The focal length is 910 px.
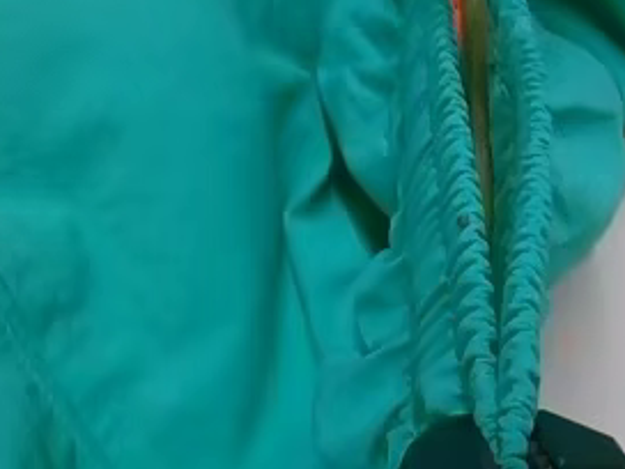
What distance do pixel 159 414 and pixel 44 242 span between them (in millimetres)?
44

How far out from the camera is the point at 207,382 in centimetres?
18.9

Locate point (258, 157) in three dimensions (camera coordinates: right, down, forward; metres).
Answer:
(-0.012, -0.017, 0.221)

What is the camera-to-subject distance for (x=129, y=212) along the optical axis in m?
0.208

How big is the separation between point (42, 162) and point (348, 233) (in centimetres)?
6.9

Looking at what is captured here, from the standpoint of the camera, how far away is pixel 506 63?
12.6 centimetres

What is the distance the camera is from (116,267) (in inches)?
7.88

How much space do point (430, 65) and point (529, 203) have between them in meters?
0.037

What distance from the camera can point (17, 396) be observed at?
0.182 m

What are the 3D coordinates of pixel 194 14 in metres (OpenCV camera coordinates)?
(-0.028, -0.052, 0.232)

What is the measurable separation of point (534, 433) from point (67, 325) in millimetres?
127

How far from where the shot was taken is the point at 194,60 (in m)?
0.227

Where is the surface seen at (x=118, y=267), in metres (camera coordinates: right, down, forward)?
(-0.041, 0.008, 0.200)

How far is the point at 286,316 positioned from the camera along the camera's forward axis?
204 millimetres

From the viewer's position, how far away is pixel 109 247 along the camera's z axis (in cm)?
20.3

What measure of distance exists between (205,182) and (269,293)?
0.099 ft

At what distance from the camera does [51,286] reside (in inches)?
7.54
